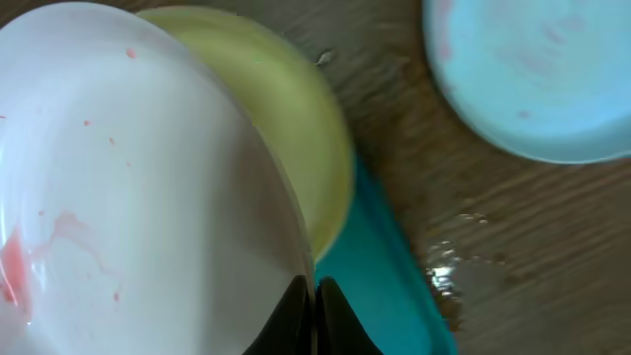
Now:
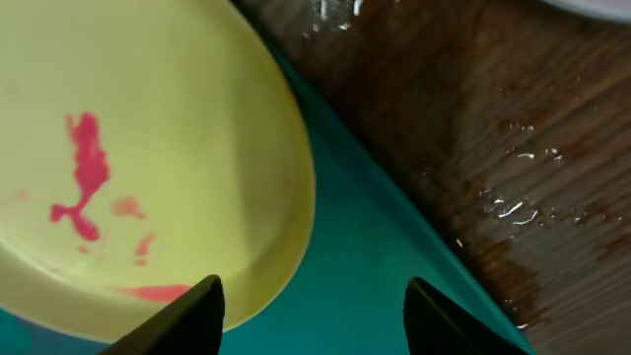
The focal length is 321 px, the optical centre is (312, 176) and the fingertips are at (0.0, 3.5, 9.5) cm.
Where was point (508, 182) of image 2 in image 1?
[452, 230]
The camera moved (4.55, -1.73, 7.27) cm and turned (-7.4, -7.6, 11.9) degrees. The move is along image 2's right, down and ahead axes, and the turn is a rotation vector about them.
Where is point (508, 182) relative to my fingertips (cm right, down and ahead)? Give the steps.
Same point in image 1: (452, 230)
Lens distortion: small
With the camera's turn undone = (452, 230) rotated by (7.4, 7.6, -11.9) degrees = (509, 154)
Parallax in y = 154 - 182 = -28 px
Pixels from centre = 154 - 176 = -22 px
Depth = (focal length · move down - pixels from centre · move ahead) / parallax = (321 · (-1.73) - (-22) · 7.27) / (-28) = (-555.33 - (-159.94)) / (-28) = -395.39 / (-28) = 14.1 cm
Right of the camera = (x - centre x) · depth / focal length = (508 - 312) · 14.1 / 321 = 8.6 cm
Down from the camera = (y - centre y) · depth / focal length = (182 - 176) · 14.1 / 321 = 0.3 cm
From the fingertips = (right, down, depth) - fingertips = (8.6, 0.3, 14.1) - (0.0, 3.5, 9.5) = (8.6, -3.2, 4.6) cm
If I closed now, would that point be between the fingertips? no
